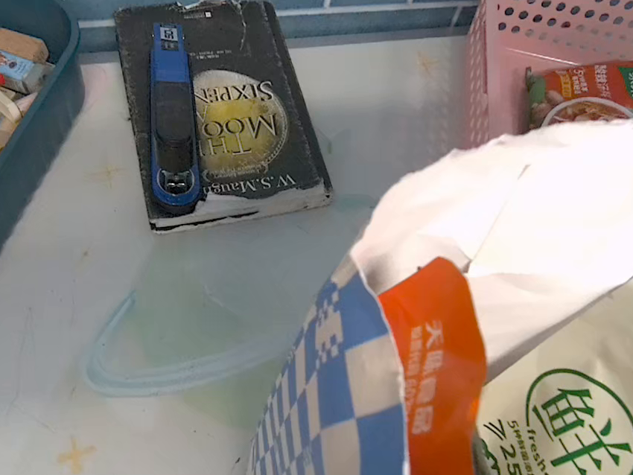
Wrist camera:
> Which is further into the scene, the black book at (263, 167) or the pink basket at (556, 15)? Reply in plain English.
Looks like the pink basket.
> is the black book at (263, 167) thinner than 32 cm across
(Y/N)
Y.
